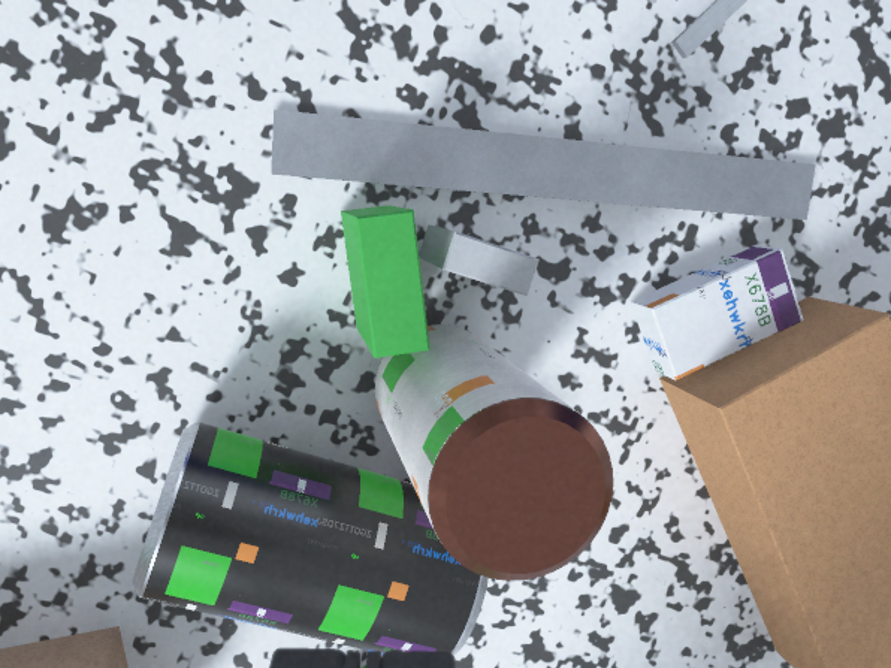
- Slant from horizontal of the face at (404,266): 0 deg
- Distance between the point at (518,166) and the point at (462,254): 6.7 cm
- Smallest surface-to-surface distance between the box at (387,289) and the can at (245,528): 4.8 cm
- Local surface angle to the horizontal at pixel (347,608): 12 deg
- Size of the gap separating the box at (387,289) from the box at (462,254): 0.9 cm
